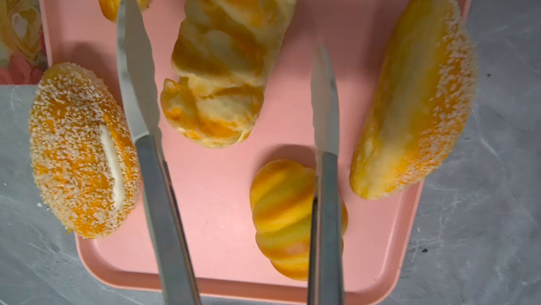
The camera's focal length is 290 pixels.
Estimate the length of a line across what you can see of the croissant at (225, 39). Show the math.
Actual span ≈ 5.7 cm
Opposite edges: (180, 26), (277, 54)
Span in pixels = √((277 − 180)² + (54 − 26)²) = 101 px
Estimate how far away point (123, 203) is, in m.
0.200
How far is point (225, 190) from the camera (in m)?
0.228
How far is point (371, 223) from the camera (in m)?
0.232
